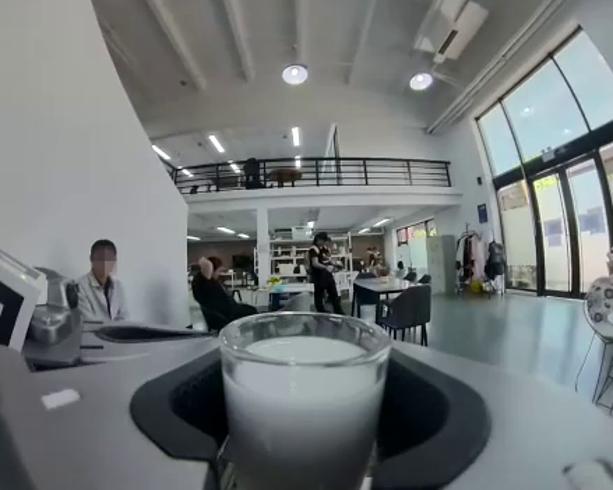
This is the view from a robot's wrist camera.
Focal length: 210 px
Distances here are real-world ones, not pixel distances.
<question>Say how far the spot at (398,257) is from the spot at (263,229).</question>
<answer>4.28m</answer>
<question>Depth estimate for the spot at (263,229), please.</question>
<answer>4.28m</answer>
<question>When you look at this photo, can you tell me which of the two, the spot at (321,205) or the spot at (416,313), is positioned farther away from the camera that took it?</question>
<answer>the spot at (321,205)</answer>
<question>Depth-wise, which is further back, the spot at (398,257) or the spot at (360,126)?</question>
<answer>the spot at (398,257)</answer>
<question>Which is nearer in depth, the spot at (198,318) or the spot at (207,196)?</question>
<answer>the spot at (198,318)</answer>
